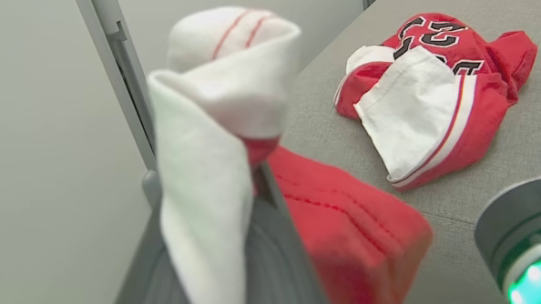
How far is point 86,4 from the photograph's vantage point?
25.25 inches

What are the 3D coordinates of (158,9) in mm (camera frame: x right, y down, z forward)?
(-200, -254, 762)

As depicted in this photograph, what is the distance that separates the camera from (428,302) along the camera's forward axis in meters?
0.45

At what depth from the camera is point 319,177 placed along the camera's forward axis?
0.360 ft

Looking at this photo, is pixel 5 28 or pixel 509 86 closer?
pixel 509 86

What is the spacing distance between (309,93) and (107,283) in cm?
45.6

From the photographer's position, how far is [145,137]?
0.77 m

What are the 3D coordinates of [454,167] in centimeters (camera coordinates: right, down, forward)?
(16.9, 1.4, 43.3)

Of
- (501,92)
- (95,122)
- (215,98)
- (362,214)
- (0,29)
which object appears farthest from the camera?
(95,122)

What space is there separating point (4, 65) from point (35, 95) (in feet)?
0.19

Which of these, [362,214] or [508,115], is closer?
[362,214]

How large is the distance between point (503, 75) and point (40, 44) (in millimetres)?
580

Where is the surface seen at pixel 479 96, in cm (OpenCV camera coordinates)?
(19.9, -5.5, 44.2)

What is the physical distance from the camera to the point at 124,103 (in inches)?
28.57

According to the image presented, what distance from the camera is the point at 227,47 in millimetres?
79

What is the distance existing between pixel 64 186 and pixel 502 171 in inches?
22.20

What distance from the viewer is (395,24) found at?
780 mm

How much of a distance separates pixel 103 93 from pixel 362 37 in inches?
17.60

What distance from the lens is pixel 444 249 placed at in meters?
0.42

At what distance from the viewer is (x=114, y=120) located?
71.3 centimetres

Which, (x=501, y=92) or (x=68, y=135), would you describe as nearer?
(x=501, y=92)

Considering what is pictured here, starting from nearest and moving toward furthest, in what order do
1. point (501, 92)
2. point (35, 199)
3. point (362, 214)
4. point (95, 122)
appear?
point (362, 214)
point (501, 92)
point (35, 199)
point (95, 122)
